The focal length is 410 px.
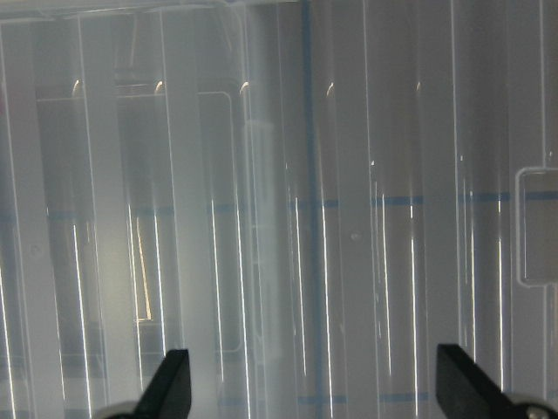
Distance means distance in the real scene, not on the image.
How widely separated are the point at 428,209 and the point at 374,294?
0.12 m

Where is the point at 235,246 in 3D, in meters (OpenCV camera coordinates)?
(-0.054, 0.044, 0.483)

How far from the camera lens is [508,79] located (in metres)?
0.47

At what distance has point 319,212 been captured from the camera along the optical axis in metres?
0.48

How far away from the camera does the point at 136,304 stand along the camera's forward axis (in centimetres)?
48.9

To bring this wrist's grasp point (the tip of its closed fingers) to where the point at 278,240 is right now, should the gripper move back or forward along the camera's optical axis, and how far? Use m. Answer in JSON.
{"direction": "forward", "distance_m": 0.322}

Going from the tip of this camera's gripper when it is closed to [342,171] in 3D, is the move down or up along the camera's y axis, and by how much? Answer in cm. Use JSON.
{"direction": "up", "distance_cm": 10.2}

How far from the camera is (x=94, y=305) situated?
0.49m

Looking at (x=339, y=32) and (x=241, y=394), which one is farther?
(x=241, y=394)

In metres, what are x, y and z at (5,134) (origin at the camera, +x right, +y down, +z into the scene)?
(-0.324, -0.088, 0.475)

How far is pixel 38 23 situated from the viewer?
1.527 feet

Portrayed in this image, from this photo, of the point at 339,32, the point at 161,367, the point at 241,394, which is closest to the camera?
the point at 161,367

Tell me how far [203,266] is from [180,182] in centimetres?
10.4

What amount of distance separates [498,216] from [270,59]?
32.3 cm

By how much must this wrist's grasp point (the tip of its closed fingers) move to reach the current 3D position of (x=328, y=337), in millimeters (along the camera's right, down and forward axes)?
(45, 97, 330)

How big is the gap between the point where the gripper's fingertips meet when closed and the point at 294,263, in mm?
324

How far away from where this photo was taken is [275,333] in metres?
0.49

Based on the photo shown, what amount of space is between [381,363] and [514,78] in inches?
14.55

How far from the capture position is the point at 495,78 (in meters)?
0.47

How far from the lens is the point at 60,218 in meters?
0.48

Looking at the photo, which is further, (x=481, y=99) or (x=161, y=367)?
(x=481, y=99)

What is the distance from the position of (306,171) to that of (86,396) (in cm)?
38.6

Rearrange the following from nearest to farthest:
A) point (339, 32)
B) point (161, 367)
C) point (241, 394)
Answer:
point (161, 367), point (339, 32), point (241, 394)

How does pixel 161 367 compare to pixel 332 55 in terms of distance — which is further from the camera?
pixel 332 55

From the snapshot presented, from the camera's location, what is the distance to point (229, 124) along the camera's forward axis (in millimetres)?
473

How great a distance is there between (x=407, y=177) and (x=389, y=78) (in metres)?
0.12

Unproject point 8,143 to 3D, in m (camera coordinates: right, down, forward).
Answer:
(-0.321, -0.078, 0.476)
